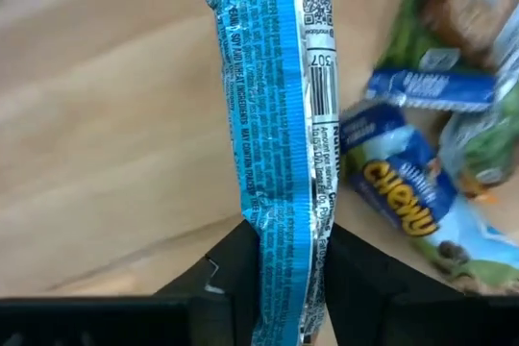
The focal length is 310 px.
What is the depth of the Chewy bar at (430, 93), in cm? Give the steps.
Actual size ≈ 1.3 cm
Edge pixels: (429, 108), (432, 73)
Apparent size = √((432 − 429)² + (108 − 73)²) = 35 px
Distance = focal length × actual size ÷ apparent size = 310 × 1.3 ÷ 35 = 11.5 cm
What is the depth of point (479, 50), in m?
0.106
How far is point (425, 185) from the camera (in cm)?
10.8
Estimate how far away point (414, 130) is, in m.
0.106
